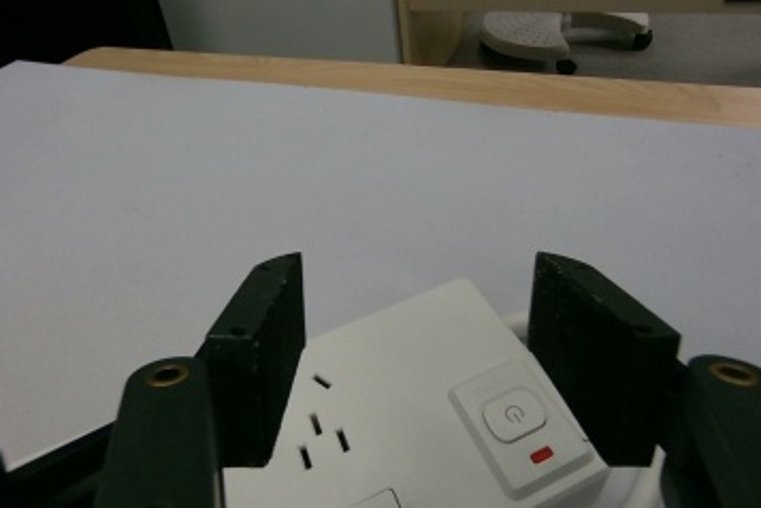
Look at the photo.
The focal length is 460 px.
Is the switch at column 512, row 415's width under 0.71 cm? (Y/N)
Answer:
N
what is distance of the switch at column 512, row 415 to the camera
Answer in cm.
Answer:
14.3 cm
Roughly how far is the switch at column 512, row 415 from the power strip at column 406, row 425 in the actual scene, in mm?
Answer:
33 mm
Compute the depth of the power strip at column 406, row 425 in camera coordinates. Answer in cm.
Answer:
14.7 cm
